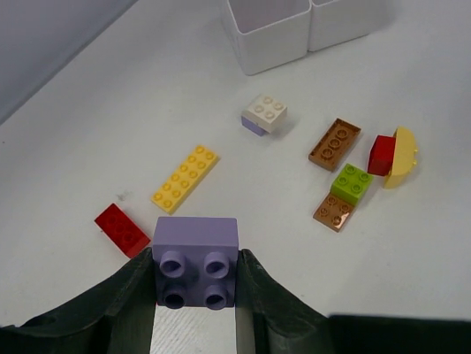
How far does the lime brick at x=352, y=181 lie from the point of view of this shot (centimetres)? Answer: 36cm from the camera.
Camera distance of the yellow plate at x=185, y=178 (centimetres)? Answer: About 42cm.
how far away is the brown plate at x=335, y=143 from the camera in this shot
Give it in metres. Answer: About 0.41m.
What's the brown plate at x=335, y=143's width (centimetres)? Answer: Somewhere near 4cm.
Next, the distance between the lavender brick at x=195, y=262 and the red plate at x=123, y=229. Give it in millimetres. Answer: I'd say 288mm.
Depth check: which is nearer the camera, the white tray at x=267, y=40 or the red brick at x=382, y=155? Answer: The red brick is nearer.
